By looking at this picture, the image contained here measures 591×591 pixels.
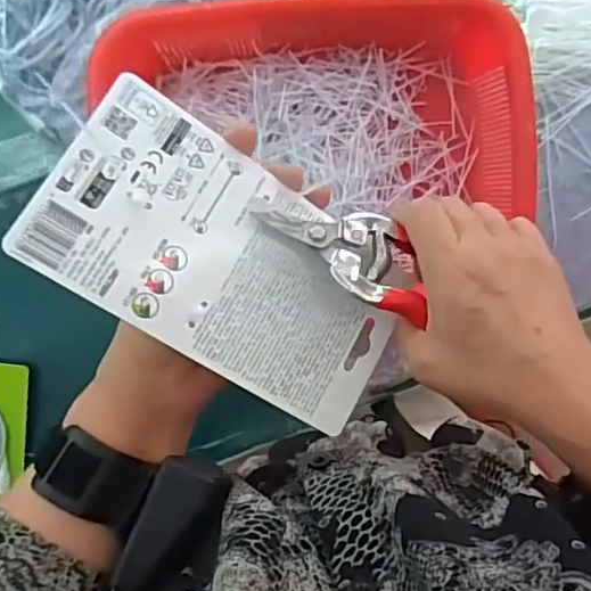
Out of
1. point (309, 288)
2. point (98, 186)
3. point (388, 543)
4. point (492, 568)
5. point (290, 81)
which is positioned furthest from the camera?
point (290, 81)

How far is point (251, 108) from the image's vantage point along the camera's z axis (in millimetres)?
550

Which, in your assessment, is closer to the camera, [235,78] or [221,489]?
[221,489]

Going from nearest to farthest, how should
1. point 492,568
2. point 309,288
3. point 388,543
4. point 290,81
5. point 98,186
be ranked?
point 492,568 < point 388,543 < point 98,186 < point 309,288 < point 290,81

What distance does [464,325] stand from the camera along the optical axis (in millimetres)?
296

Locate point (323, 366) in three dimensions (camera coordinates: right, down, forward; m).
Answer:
(0.015, 0.037, 0.336)

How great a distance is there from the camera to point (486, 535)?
262 mm

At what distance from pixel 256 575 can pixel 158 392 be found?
113 mm

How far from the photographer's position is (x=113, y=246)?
0.301m

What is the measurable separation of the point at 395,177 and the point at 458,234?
26.2 cm

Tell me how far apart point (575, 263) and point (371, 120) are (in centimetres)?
23.7

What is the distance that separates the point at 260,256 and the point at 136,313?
0.217 ft

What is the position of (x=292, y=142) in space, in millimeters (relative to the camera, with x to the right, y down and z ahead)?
(-1, -129, 560)

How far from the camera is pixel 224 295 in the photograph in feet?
1.049

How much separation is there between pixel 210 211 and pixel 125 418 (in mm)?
110

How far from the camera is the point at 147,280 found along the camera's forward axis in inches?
12.02

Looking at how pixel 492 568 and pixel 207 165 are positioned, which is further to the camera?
pixel 207 165

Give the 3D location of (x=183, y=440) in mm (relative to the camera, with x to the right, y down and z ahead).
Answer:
(-59, 78, 353)

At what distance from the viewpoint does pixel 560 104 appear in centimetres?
57.9

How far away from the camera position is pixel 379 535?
0.280 m

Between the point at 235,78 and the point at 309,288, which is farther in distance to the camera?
the point at 235,78

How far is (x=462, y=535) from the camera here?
26.0 centimetres

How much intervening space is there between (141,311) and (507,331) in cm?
16.8
